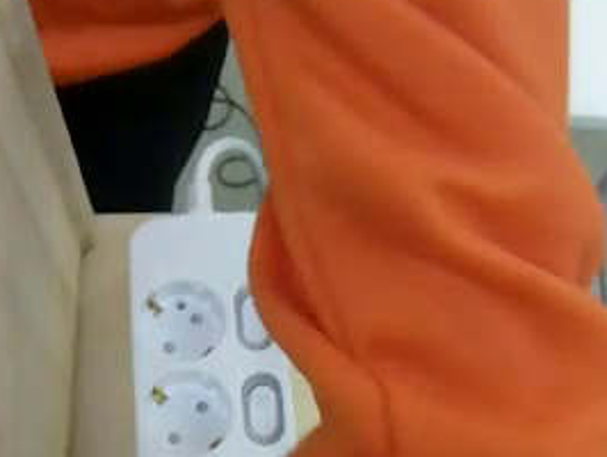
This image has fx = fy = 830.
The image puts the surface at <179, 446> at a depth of 34.0 cm.
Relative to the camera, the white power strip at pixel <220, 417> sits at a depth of 34.6 cm.
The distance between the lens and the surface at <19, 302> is 28.1 cm.
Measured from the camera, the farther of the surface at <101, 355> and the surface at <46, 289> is the surface at <101, 355>.
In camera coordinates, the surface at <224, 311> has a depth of 36.8 cm.
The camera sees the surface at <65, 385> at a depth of 36.7 cm.
